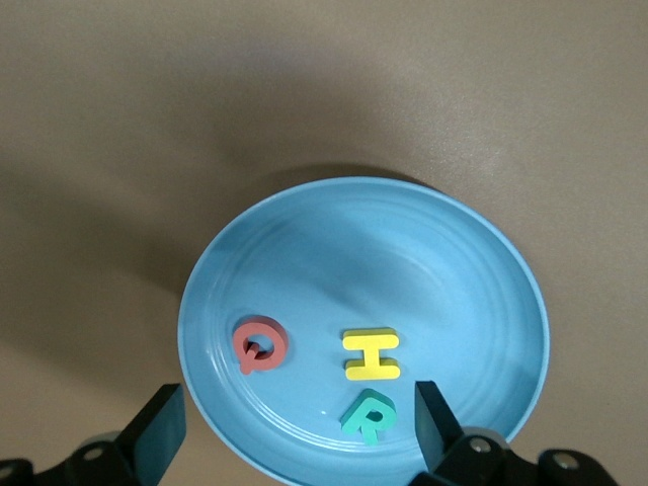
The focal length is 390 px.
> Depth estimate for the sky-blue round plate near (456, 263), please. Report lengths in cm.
That's 21.1 centimeters.
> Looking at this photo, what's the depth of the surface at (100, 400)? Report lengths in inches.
I'd say 10.3 inches.
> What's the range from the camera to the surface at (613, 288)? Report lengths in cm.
Depth: 21.3 centimeters.
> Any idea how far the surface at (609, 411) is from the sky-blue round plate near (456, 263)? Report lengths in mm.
~138 millimeters
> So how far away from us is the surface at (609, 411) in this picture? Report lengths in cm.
Depth: 23.5 centimeters.
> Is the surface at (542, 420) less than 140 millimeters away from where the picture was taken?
no
